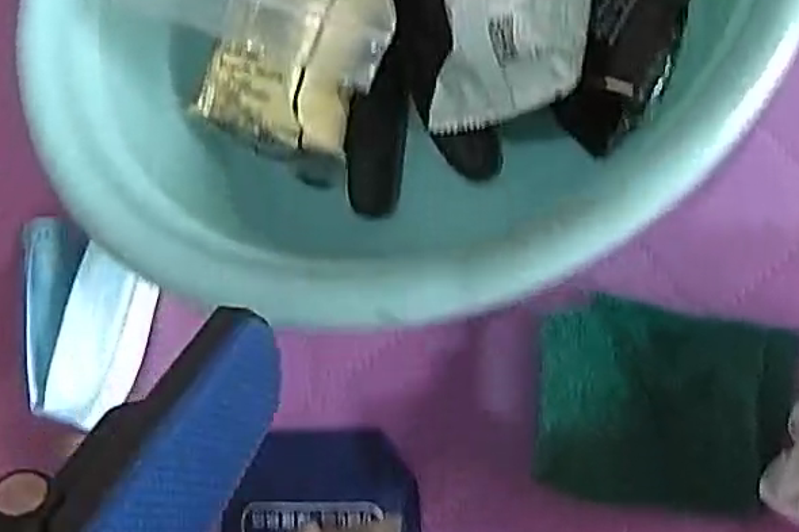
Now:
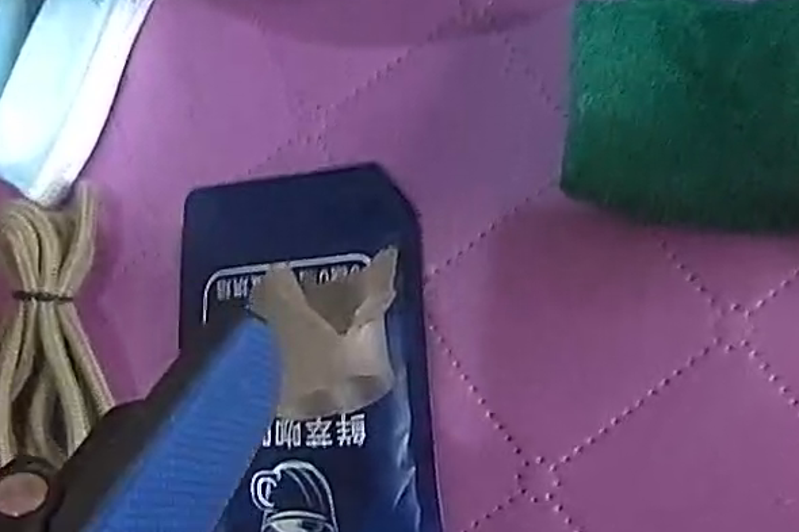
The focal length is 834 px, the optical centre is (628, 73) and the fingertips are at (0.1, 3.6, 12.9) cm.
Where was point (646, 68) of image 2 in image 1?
[602, 384]
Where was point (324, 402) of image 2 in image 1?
out of view
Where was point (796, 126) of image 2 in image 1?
[721, 441]
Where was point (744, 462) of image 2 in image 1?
out of view
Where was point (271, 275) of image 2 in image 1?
[299, 524]
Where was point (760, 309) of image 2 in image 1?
out of view
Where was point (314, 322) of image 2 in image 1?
out of view
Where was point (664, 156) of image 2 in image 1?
[613, 460]
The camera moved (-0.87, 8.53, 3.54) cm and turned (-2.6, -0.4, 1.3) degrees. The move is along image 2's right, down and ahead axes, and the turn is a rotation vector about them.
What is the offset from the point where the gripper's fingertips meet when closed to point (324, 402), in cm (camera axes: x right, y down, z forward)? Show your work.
In image 1: out of view, so can't triangulate
Estimated depth ≈ 18.5 cm
Right of the camera ≈ -7.5 cm
Down from the camera ≈ 8.1 cm
From the fingertips = (right, down, depth) - fingertips = (-7.5, 8.1, 18.5) - (0.1, 3.6, 12.9) = (-7.6, 4.5, 5.6) cm
Between the fingers? no
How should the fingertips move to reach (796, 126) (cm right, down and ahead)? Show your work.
In image 1: (721, 441)
Lens distortion: too large to triangulate
Estimated depth ≈ 19.9 cm
Right of the camera = (x - centre x) · depth / focal length = (796 - 628) · 19.9 / 834 = 4.0 cm
Down from the camera = (y - centre y) · depth / focal length = (126 - 73) · 19.9 / 834 = 1.3 cm
From the fingertips = (right, down, depth) - fingertips = (4.0, 1.3, 19.9) - (0.1, 3.6, 12.9) = (3.9, -2.3, 7.0) cm
Between the fingers? no
